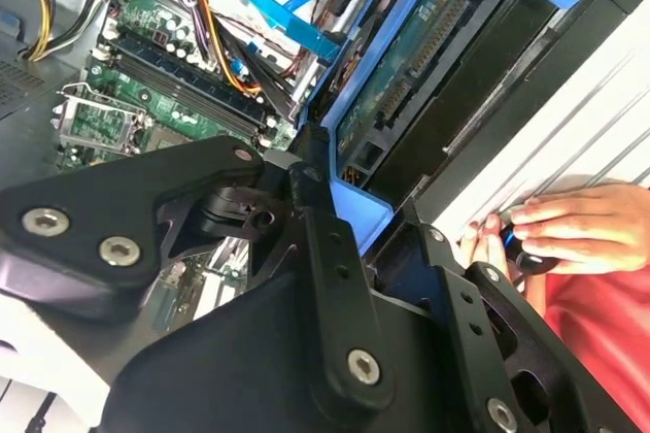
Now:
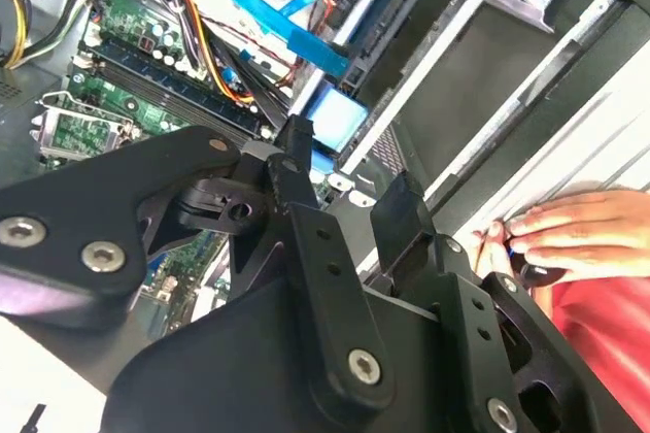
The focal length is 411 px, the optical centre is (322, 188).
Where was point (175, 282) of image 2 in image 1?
[184, 268]
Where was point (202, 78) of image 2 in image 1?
[211, 70]
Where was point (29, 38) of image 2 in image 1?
[51, 32]
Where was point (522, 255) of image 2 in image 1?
[520, 243]
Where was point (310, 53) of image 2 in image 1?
[309, 36]
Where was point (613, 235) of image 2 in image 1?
[605, 224]
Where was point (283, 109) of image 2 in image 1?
[288, 98]
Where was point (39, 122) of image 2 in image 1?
[60, 111]
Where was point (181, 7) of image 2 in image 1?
[194, 2]
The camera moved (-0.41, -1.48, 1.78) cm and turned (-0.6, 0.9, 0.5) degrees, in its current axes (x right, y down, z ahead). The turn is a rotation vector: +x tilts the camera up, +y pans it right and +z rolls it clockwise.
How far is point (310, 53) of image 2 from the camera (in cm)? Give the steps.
In image 1: (309, 36)
Lens distortion: small
With the camera's turn undone = (309, 36) rotated by (0.6, -0.9, -0.5) degrees = (301, 31)
Shift in y = 31 − 53 = -22 px
Pixels from centre = 31 − 188 = -157 px
Depth = (focal length × move down − pixels from centre × move ahead) ÷ shift = (411 × (-1.48) − (-157) × 1.78) ÷ (-22) = (-608.28 − (-279.46)) ÷ (-22) = -328.82 ÷ (-22) = 14.9 cm
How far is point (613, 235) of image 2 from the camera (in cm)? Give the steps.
In image 1: (605, 224)
Lens distortion: small
With the camera's turn undone = (605, 224) rotated by (0.6, -0.9, -0.5) degrees = (596, 217)
Shift in y = 217 − 235 = -18 px
Pixels from centre = 217 − 188 = 29 px
Depth = (focal length × move down − pixels from centre × move ahead) ÷ shift = (411 × (-1.48) − 29 × 1.78) ÷ (-18) = (-608.28 − 51.62) ÷ (-18) = -659.9 ÷ (-18) = 36.7 cm
